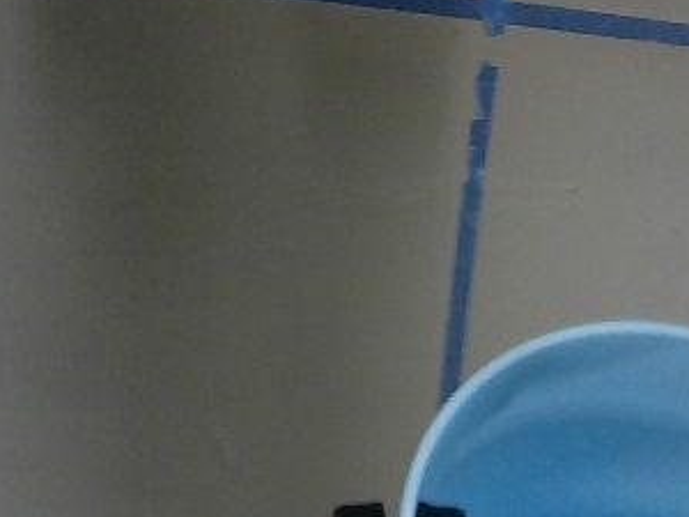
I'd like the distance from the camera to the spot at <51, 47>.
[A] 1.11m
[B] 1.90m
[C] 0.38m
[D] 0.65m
C
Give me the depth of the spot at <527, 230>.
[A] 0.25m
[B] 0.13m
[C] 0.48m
C
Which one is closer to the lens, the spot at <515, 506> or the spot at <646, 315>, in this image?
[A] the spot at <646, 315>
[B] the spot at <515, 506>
B
